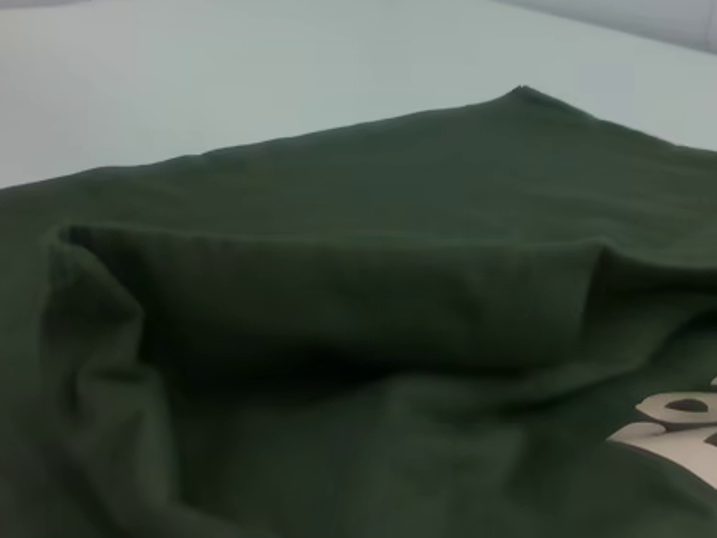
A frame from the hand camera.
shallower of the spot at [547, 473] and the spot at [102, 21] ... the spot at [547, 473]
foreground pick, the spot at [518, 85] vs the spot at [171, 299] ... the spot at [171, 299]
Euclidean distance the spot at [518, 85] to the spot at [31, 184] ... 16.0 in
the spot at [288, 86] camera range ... 29.1 in
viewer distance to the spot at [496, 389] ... 13.5 in
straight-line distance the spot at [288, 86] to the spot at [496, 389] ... 17.3 in
